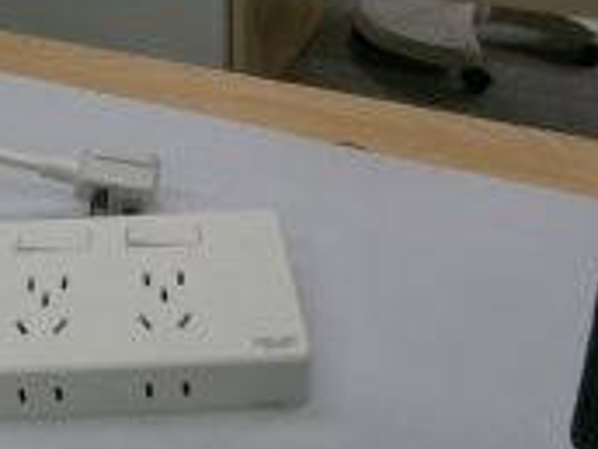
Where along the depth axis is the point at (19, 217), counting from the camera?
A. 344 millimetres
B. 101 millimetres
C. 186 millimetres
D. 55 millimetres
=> A
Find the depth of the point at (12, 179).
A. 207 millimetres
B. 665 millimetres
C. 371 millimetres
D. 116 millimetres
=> C
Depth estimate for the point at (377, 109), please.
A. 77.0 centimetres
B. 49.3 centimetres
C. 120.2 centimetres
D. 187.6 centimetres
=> B
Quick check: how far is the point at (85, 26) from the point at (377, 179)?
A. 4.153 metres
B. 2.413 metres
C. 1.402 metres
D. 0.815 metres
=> C
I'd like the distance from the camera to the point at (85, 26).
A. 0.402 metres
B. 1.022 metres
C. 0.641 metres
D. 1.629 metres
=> D
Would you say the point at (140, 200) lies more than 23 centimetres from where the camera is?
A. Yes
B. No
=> A
